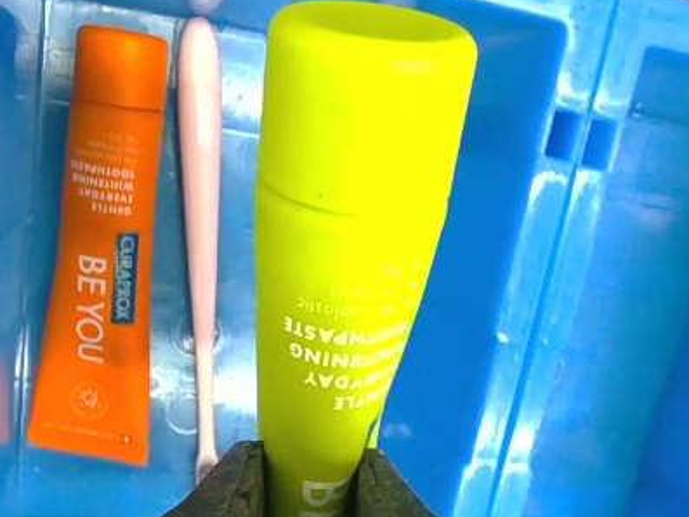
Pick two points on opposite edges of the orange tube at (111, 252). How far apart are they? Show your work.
Real size ≈ 14.7 cm
Edges: (86, 454), (139, 34)
Size in the image = √((139 - 86)² + (454 - 34)²) = 423 px
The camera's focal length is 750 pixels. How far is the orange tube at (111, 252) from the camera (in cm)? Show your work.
Distance from the camera = focal length · real size / size in the image = 750 · 14.7 / 423 = 26.1 cm
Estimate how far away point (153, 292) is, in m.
0.278
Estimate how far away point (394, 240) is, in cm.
10.3
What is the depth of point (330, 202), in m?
0.099
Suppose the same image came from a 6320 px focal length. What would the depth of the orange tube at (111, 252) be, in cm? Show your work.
Distance from the camera = focal length · real size / size in the image = 6320 · 14.7 / 423 = 219.6 cm
